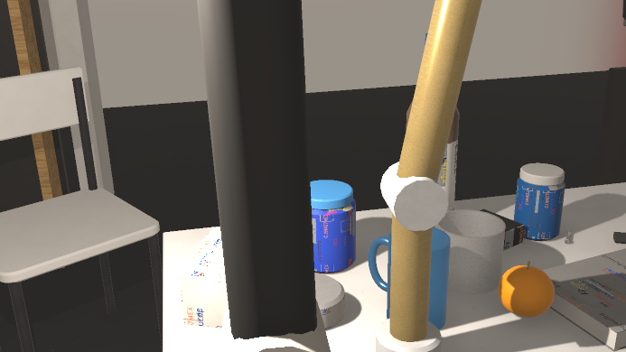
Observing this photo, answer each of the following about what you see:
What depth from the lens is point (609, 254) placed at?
87.6 centimetres

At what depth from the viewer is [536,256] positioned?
3.035ft

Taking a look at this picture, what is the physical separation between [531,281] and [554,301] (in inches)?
2.52

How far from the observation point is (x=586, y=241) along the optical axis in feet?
3.171

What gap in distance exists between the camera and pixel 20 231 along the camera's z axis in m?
1.772

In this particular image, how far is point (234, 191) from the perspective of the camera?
47.4cm

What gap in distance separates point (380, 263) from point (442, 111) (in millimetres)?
370

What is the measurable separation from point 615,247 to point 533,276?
0.259 meters

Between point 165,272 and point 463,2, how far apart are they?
55.7cm

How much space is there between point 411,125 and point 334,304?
0.840 ft

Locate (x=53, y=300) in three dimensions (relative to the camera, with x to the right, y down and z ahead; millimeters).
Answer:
(-931, 446, 2311)

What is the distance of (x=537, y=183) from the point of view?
3.078 ft

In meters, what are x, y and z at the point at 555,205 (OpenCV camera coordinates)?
(0.350, 0.042, 0.946)

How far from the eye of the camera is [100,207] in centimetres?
192.2

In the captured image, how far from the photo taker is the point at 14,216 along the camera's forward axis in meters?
1.872

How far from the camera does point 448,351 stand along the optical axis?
2.368 feet

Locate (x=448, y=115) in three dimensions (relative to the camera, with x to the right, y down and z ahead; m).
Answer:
(0.125, -0.056, 0.600)
